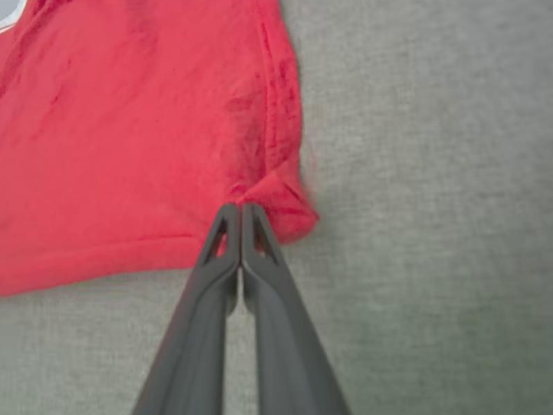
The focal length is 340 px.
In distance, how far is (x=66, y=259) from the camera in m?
0.168

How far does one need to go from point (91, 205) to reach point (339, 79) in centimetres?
14.3

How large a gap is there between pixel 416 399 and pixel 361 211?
0.066 meters

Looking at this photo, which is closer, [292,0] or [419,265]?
[419,265]

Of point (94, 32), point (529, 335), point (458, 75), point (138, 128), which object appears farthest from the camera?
point (94, 32)

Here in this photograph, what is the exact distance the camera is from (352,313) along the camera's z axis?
13.0cm

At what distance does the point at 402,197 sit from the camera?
13.6cm

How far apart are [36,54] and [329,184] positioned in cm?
29.7

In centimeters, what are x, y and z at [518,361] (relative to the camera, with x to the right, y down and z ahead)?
(7.6, 4.8, 11.4)

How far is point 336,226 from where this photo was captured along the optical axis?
0.458 feet

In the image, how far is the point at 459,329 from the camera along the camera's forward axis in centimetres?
12.0

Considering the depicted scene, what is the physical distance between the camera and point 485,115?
137mm

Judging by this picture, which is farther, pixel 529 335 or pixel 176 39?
pixel 176 39

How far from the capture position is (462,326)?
0.120 metres

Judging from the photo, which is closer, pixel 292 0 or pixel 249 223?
pixel 249 223

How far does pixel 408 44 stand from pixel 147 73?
5.90 inches

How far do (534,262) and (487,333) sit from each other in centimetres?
2.8

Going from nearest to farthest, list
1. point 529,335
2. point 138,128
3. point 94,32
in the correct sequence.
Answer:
point 529,335 < point 138,128 < point 94,32

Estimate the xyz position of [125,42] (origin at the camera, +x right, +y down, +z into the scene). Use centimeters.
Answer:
(-10.7, -11.7, 22.4)

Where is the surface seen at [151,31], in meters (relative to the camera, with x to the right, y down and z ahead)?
(-0.086, -0.122, 0.221)

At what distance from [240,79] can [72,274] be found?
133mm

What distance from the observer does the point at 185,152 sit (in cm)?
16.2

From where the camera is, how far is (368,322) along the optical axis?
0.128 m
